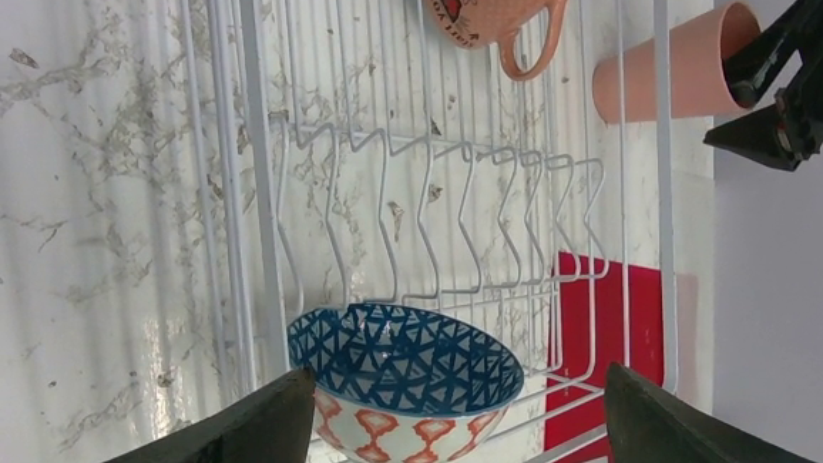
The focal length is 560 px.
When shrinking the frame from the left edge only, which survives the crop longest, the tall pink cup or the terracotta mug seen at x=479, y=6?
the tall pink cup
Which side of the terracotta mug is the tall pink cup on, left or right?
right
